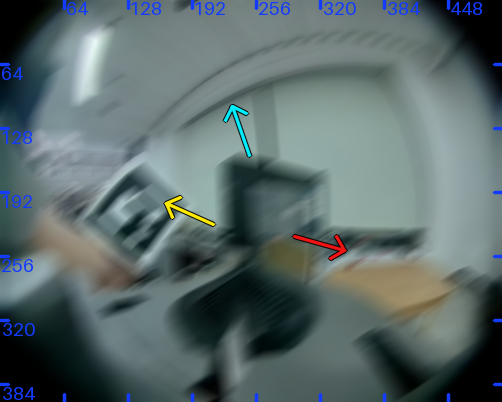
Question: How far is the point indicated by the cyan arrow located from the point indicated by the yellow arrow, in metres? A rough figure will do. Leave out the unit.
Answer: 1.9

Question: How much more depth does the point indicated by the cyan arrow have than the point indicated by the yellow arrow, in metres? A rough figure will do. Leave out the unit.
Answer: 1.3

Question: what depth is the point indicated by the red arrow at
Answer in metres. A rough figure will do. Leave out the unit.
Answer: 1.0

